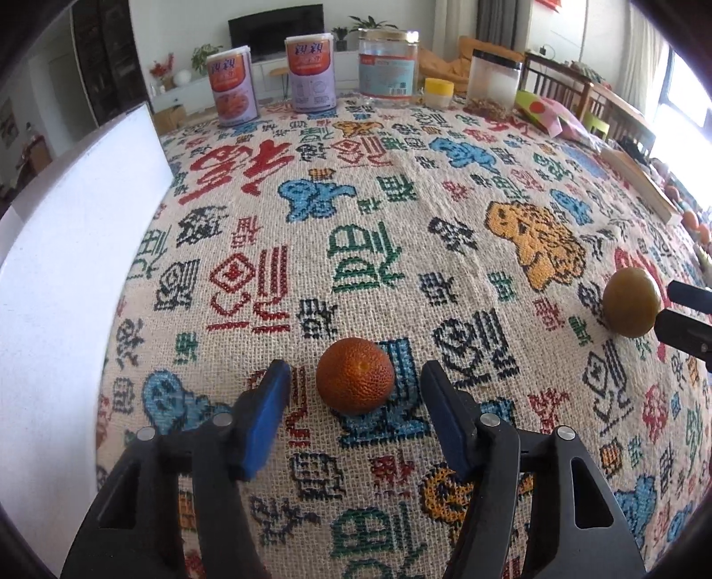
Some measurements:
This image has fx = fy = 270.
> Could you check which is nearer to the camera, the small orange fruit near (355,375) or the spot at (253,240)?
The small orange fruit near (355,375)
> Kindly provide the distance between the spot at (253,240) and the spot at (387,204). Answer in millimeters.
100mm
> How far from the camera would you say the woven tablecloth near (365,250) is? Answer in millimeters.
167mm
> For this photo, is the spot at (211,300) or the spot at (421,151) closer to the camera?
The spot at (211,300)
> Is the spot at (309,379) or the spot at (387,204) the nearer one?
The spot at (309,379)
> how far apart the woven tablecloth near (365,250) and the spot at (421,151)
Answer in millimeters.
153mm
